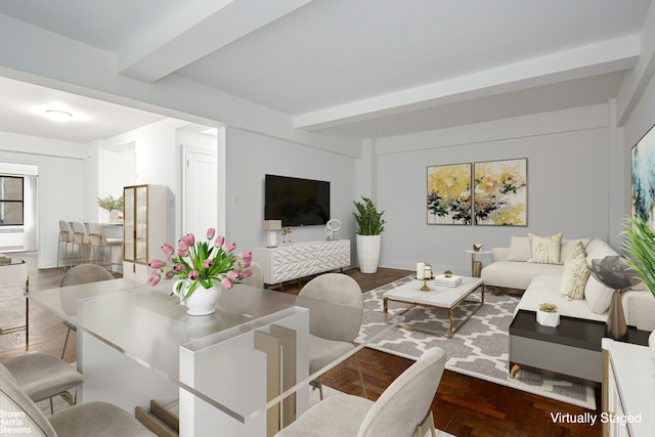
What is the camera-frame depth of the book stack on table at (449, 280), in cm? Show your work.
Edges: (434, 280), (461, 281)
Actual span across the view ≈ 30.7 cm
Span in pixels = sqrt((461 - 434)^2 + (281 - 280)^2) = 27 px
Focal length ≈ 350 px
Distance from the camera = focal length * actual span / span in pixels = 350 * 30.7 / 27 = 398.0 cm
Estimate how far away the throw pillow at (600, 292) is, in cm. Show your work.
Edges: (594, 277), (594, 313)
Actual span across the view ≈ 27.1 cm
Span in pixels = 313 - 277 = 36 px
Distance from the camera = focal length * actual span / span in pixels = 350 * 27.1 / 36 = 263.5 cm
